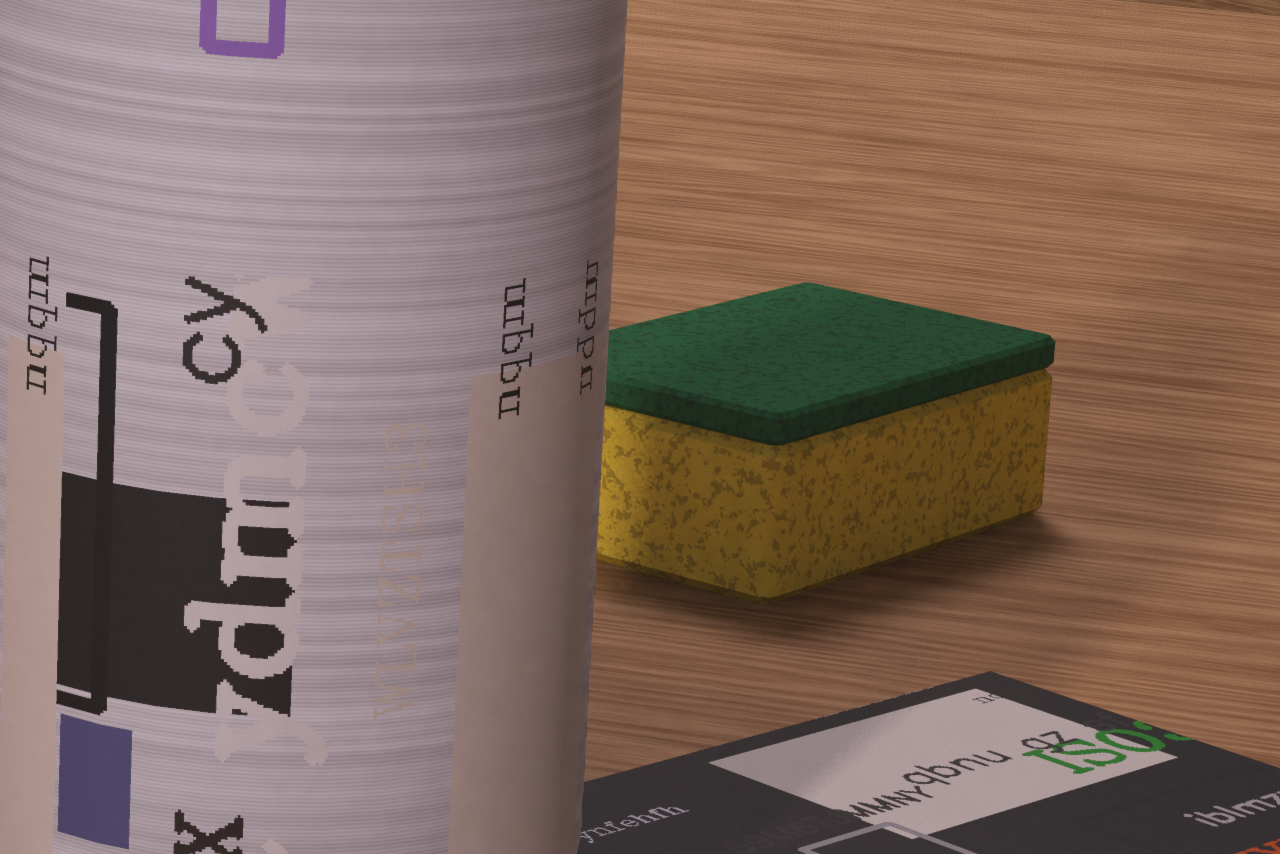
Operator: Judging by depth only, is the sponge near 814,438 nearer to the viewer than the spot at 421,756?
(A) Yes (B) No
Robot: (B) No
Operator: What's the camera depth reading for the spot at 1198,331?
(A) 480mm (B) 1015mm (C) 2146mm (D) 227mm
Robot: (B) 1015mm
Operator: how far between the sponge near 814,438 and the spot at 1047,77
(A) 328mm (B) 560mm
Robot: (B) 560mm
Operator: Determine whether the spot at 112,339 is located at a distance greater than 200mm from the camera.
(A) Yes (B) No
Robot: (A) Yes
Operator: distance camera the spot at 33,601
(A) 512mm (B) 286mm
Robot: (A) 512mm
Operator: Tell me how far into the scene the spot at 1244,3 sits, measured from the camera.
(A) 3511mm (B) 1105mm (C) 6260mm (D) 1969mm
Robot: (A) 3511mm
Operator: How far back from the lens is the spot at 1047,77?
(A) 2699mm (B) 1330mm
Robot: (B) 1330mm
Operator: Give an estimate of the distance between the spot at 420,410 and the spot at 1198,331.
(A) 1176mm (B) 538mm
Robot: (B) 538mm
